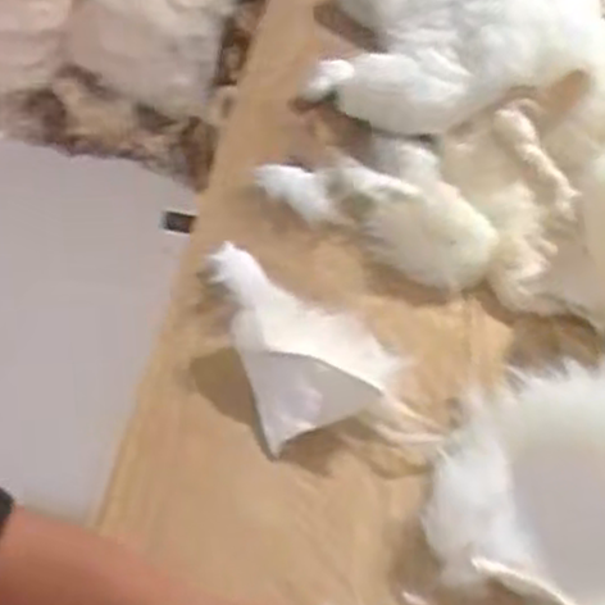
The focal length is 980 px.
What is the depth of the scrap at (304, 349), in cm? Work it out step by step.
Opposite edges: (226, 243), (291, 442)
Physical span: about 12.8 cm
Span in pixels = sqrt((291 - 226)^2 + (442 - 243)^2) = 209 px
Depth = focal length * physical span / span in pixels = 980 * 12.8 / 209 = 60.0 cm
